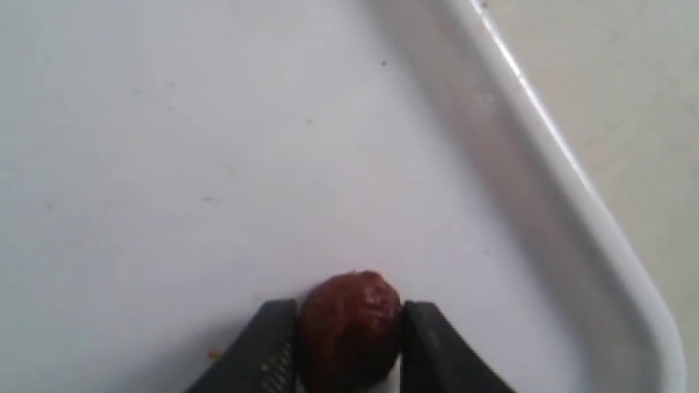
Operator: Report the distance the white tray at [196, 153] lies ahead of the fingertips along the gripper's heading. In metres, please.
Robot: Estimated 0.018 metres.
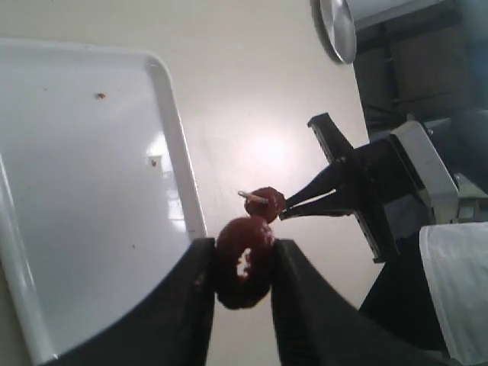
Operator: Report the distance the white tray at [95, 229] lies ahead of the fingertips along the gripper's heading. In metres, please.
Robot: Estimated 0.175 metres.
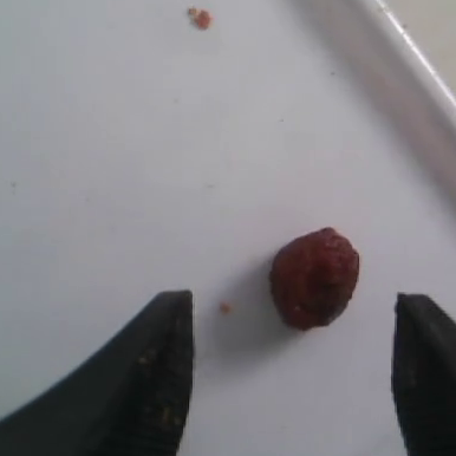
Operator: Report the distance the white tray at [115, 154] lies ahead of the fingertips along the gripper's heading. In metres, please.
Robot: Estimated 0.051 metres.
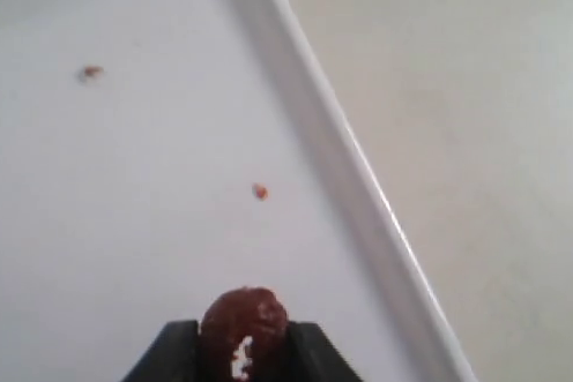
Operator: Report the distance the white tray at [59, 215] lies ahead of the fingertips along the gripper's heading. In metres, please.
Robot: Estimated 0.100 metres.
